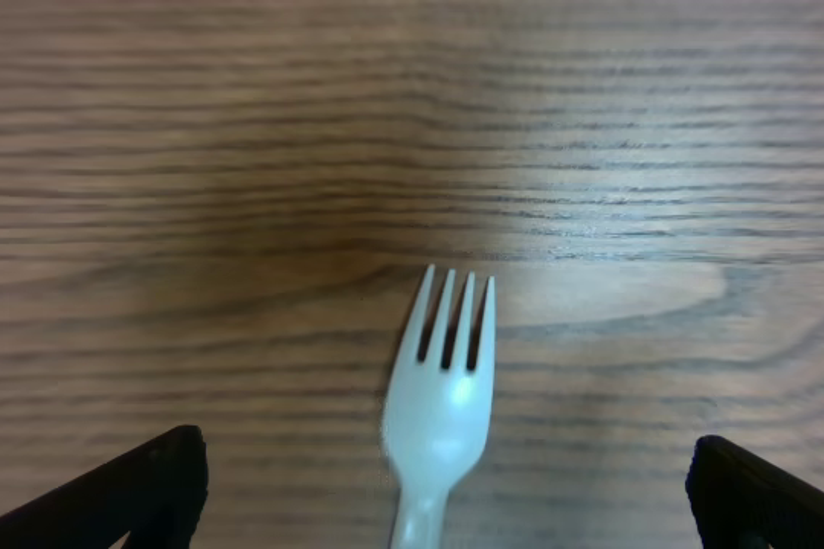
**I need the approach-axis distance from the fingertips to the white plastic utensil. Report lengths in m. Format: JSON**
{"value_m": 0.025}

